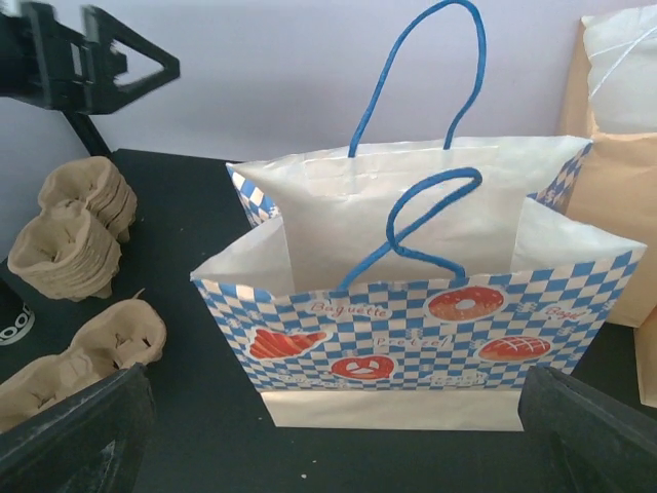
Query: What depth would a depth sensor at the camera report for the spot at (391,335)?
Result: 279 mm
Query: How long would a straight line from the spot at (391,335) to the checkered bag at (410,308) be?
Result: 36 mm
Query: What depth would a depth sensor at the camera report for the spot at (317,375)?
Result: 337 mm
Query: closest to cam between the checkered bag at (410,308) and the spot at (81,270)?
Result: The checkered bag at (410,308)
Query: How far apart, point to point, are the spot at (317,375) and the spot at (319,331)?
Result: 80 mm
